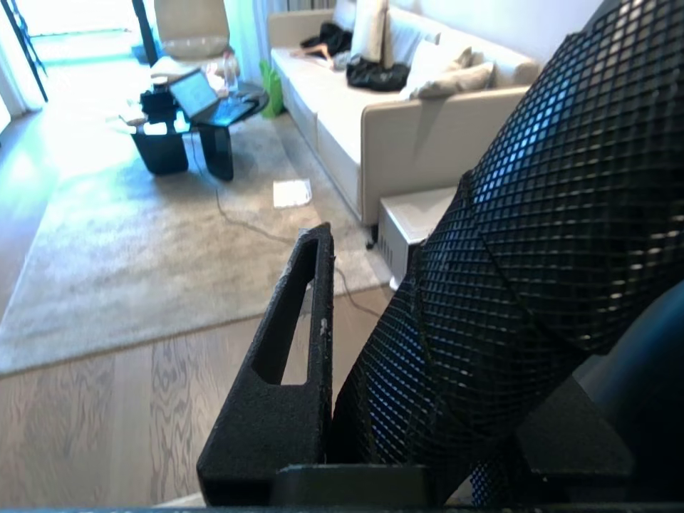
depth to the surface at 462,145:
77in
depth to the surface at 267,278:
82in
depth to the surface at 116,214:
104in
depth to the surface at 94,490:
53in
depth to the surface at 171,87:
94in
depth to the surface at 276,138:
133in
